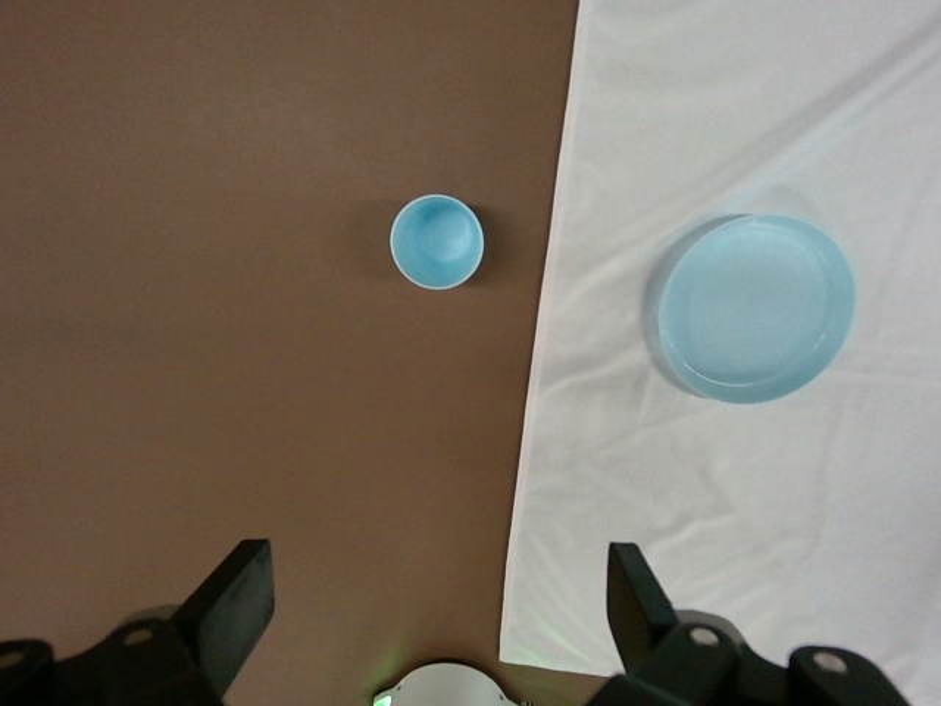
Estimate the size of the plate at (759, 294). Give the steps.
True span ≈ 18.7 cm
Edges: (659, 309), (853, 309)
Span in pixels = 853 - 659 = 194 px
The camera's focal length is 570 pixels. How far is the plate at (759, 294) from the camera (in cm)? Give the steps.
Distance = focal length · true span / span in pixels = 570 · 18.7 / 194 = 54.9 cm
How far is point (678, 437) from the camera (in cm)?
59.1
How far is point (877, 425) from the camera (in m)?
0.583
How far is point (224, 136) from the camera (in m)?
0.518
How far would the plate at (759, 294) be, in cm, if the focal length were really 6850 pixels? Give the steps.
Distance = focal length · true span / span in pixels = 6850 · 18.7 / 194 = 660.3 cm
